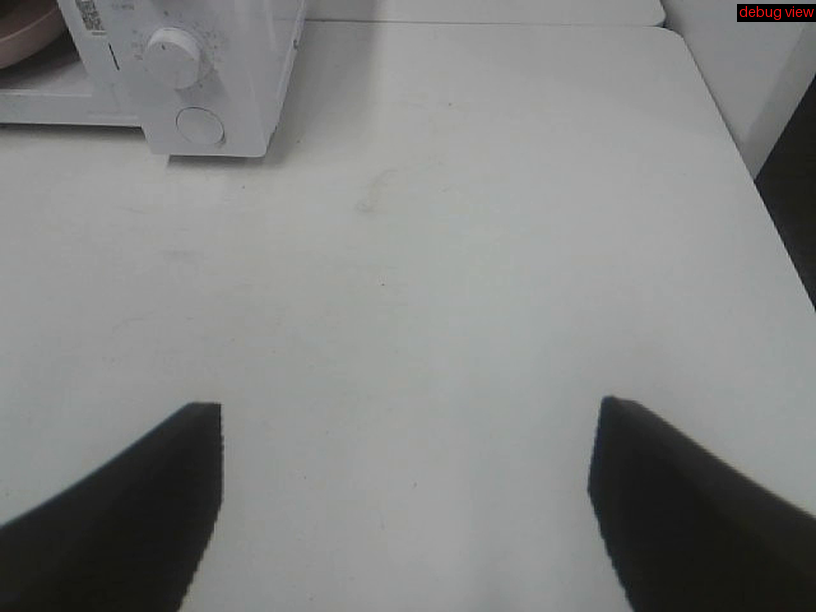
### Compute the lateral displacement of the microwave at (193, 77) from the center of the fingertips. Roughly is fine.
The left/right gap between the gripper fingers and the microwave at (193, 77) measures 14cm to the left.

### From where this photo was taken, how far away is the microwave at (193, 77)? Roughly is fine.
The camera's distance to the microwave at (193, 77) comes out to 44cm.

